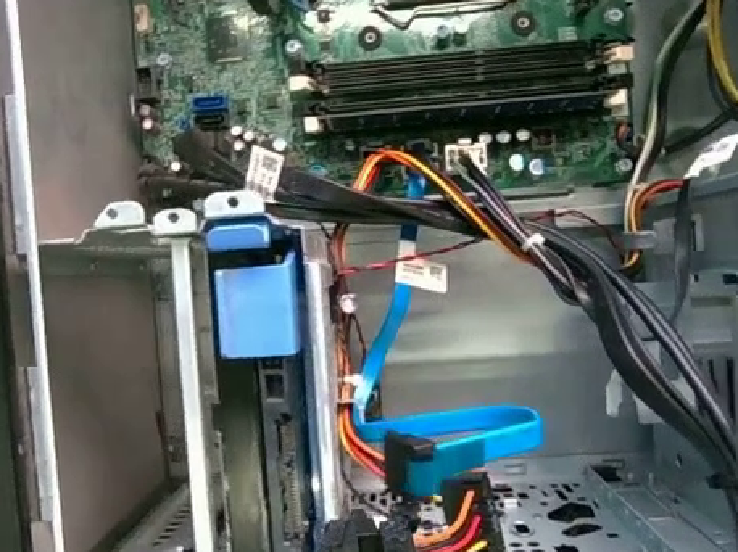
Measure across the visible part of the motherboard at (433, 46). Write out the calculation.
Physical size ≈ 23.8 cm
Endpoints: (136, 46), (629, 46)
Apparent size = 629 - 136 = 493 px
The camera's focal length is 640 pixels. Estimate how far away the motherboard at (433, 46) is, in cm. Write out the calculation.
Depth = focal length · physical size / apparent size = 640 · 23.8 / 493 = 30.9 cm
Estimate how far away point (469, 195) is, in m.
0.270
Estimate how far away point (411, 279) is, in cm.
27.5
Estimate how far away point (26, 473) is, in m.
0.178
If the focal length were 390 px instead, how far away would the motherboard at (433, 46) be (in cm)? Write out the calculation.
Depth = focal length · physical size / apparent size = 390 · 23.8 / 493 = 18.8 cm
